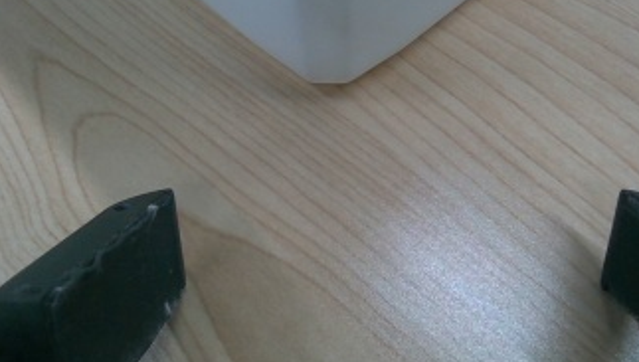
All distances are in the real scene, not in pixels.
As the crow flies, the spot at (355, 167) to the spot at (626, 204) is 6 cm.
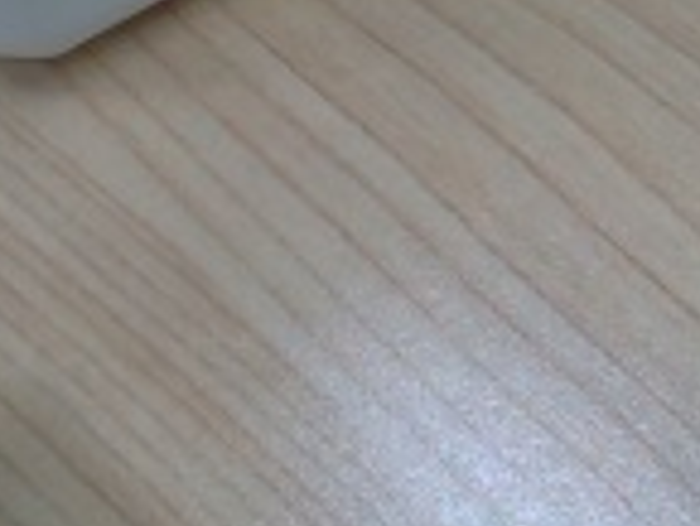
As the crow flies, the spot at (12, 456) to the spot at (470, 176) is 6 cm.
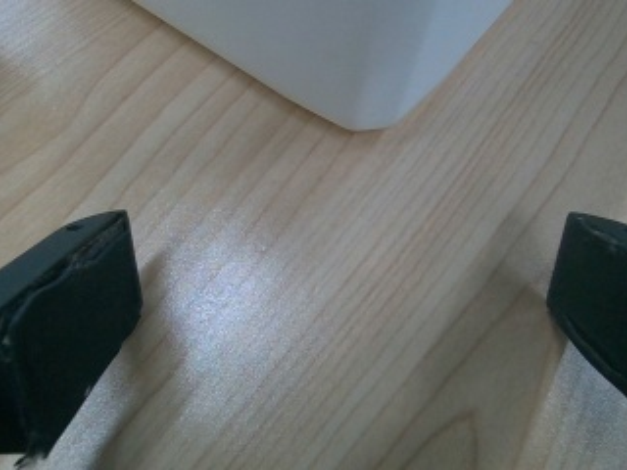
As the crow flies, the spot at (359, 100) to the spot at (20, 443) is 8 cm.
